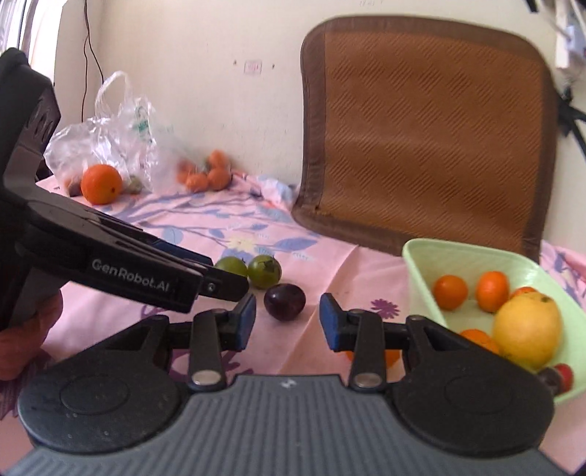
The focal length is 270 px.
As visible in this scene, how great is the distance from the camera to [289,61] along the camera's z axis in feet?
1.22

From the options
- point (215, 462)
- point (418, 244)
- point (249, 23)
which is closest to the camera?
point (215, 462)

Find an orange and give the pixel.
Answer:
(101, 182)

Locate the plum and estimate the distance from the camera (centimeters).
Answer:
(285, 300), 18.6 centimeters

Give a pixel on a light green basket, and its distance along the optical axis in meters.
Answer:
[458,256], 0.216 meters

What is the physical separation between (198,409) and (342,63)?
0.41 meters

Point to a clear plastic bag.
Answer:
(110, 146)

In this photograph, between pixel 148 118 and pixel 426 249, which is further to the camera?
pixel 148 118

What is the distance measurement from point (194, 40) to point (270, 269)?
489mm

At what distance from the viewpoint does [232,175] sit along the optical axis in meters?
0.48

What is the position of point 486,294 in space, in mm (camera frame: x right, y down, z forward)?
(180, 53, 195)

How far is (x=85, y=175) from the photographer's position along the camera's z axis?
33.2 centimetres

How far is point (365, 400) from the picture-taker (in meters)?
0.05

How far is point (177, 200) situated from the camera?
388mm

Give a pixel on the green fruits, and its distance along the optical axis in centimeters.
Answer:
[264,271], 21.4 centimeters

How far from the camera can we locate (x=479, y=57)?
0.766 ft

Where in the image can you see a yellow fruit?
(527, 329)

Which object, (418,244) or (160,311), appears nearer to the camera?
(160,311)

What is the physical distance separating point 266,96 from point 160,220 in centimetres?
26.3

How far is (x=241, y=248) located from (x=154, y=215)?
142mm

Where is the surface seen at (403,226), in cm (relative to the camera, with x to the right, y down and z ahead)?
(16.2, -1.2, 35.6)

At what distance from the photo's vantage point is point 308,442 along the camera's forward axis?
0.04m

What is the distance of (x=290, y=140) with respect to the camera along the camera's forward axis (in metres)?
0.43
